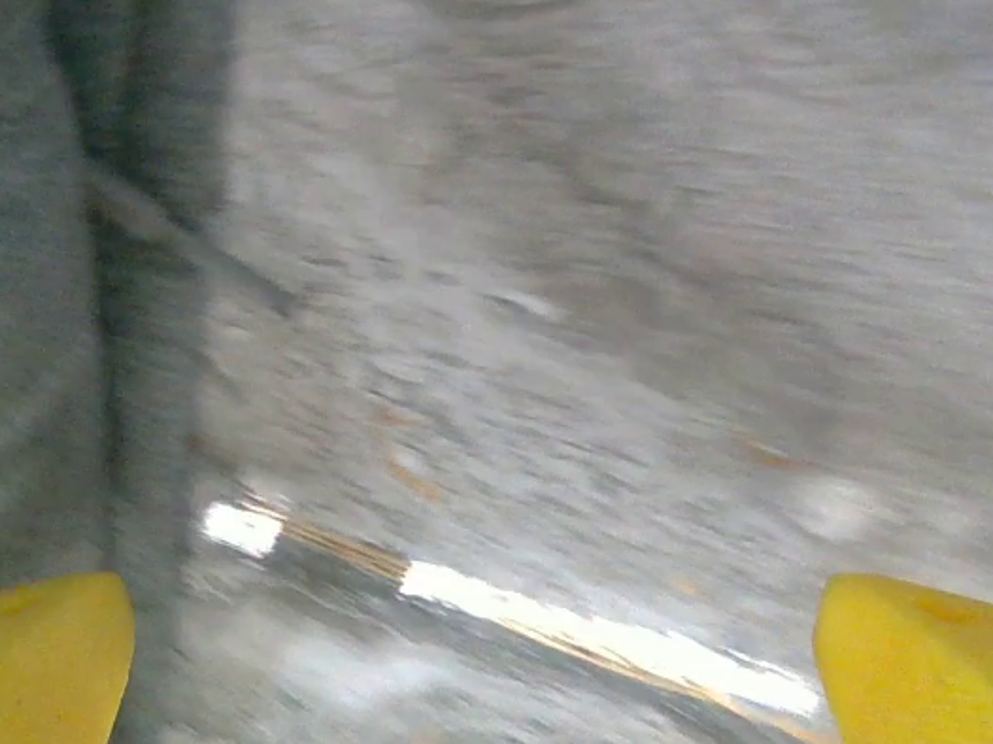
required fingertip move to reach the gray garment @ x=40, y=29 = 5 centimeters left, 7 centimeters up, 2 centimeters forward.
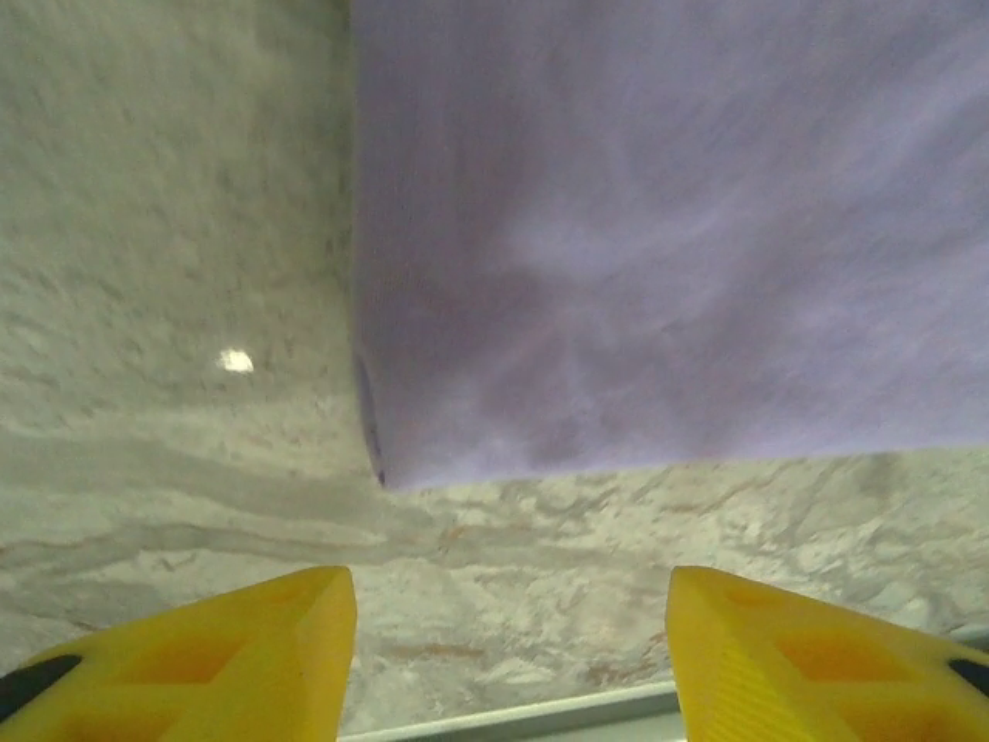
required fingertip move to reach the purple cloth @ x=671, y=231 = 3 centimeters right, 5 centimeters up, 5 centimeters forward.
